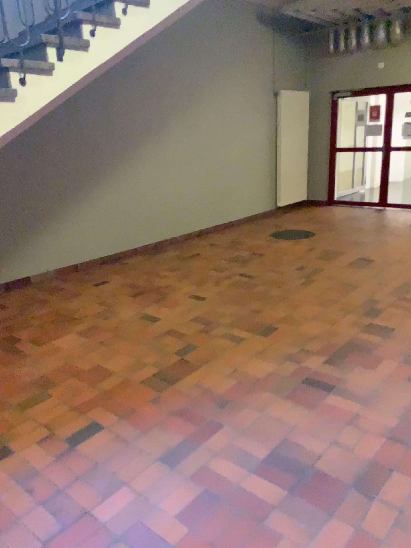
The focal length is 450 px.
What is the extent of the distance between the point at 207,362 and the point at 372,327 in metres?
1.34

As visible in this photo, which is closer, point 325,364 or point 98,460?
point 98,460

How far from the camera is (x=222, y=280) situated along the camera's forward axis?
4.76 metres

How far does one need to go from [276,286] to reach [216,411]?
2.14 metres

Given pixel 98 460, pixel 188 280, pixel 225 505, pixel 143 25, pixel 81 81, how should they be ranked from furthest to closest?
pixel 188 280 > pixel 143 25 > pixel 81 81 > pixel 98 460 > pixel 225 505

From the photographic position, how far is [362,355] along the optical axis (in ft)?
10.1

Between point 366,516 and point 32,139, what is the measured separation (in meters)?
4.52

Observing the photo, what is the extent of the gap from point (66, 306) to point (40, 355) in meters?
0.97

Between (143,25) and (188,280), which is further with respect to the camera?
(188,280)

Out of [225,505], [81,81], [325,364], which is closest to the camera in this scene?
[225,505]

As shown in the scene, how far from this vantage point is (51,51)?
3.02 m

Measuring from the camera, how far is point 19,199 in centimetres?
484

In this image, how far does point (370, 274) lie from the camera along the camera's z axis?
15.6 ft

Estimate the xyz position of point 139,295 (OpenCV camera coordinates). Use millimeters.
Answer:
(-637, 267, 4414)

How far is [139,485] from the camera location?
2.03 metres

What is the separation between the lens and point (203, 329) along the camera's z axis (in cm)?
359

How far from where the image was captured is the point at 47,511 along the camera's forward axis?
191 centimetres

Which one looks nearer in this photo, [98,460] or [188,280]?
[98,460]

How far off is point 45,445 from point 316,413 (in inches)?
57.2

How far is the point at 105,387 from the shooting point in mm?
2830

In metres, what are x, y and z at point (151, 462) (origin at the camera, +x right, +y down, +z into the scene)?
(-0.25, 0.93, 2.18)

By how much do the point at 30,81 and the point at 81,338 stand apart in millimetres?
1857

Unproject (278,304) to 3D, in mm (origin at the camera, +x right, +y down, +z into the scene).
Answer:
(660, 322, 4059)
